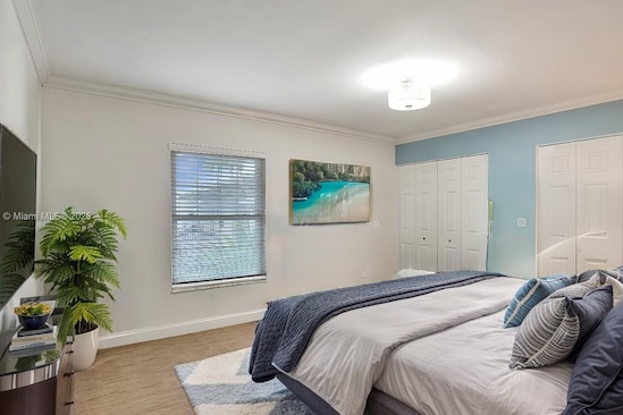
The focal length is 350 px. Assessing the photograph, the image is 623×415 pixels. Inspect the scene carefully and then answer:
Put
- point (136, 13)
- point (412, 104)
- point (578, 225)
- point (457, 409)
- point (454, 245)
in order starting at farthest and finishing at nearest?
1. point (454, 245)
2. point (578, 225)
3. point (412, 104)
4. point (136, 13)
5. point (457, 409)

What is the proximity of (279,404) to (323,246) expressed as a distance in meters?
2.71

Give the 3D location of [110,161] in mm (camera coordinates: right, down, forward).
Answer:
(-1958, -445, 3403)

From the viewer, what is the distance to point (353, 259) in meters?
5.20

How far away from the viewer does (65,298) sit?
262 centimetres

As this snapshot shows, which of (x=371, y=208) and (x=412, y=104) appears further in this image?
(x=371, y=208)

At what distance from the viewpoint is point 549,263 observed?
3.94m

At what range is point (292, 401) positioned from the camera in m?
2.32

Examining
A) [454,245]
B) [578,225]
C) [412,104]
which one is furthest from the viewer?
[454,245]

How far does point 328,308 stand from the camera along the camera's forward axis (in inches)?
84.6

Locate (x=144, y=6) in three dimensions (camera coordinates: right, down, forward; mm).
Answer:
(-989, -1192, 2096)

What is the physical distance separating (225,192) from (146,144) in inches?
37.4

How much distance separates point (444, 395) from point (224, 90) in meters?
3.17

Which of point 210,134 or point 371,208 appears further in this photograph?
point 371,208

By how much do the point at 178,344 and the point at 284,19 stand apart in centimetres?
307

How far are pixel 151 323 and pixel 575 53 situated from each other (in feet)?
14.6

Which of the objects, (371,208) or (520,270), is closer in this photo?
(520,270)

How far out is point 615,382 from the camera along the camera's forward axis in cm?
112

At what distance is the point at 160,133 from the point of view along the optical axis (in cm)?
367

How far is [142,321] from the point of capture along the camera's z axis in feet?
11.5

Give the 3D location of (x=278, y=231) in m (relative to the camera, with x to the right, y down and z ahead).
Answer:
(-0.42, 0.32, 4.43)

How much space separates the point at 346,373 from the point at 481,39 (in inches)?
93.1

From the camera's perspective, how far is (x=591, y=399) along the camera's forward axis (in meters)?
1.10
